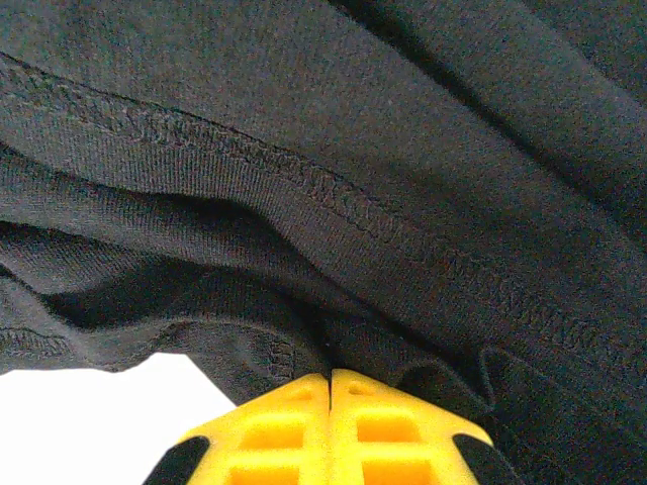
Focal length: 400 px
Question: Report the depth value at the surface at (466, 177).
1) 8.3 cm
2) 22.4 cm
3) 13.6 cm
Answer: 1

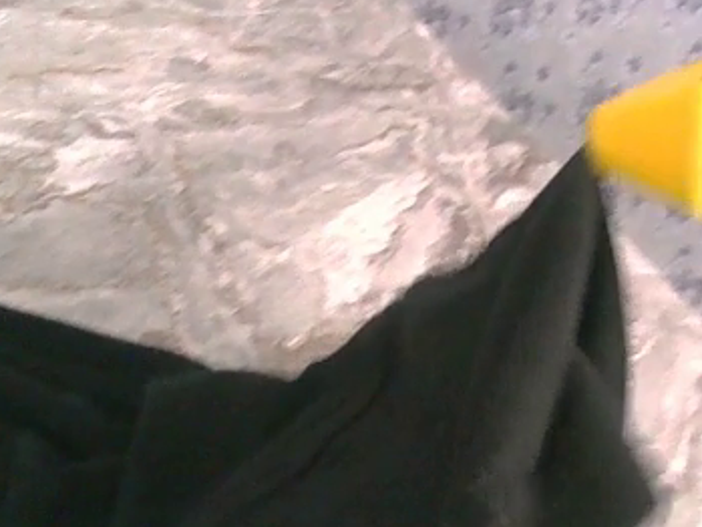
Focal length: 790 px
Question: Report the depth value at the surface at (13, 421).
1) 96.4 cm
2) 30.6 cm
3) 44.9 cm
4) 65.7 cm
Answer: 2

